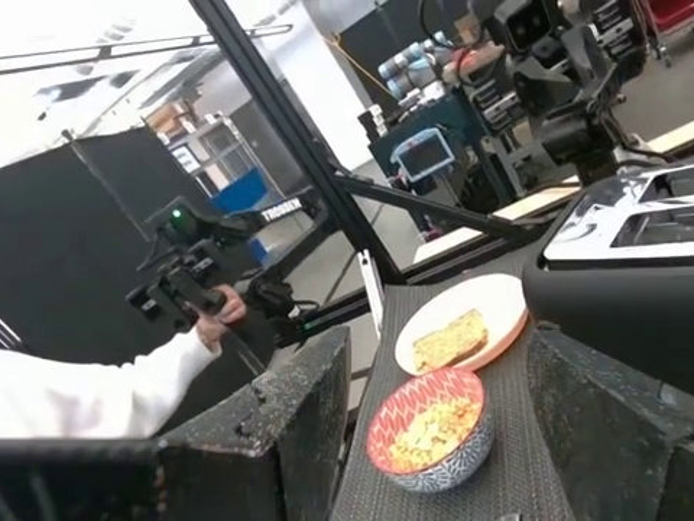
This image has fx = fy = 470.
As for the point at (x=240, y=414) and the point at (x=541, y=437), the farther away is the point at (x=541, y=437).
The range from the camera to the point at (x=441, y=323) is 23 inches.
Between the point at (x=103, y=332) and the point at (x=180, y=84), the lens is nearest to the point at (x=103, y=332).
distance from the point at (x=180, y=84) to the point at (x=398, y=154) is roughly 96 inches
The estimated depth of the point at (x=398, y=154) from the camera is 98 inches.
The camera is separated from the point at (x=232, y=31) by 25 inches.
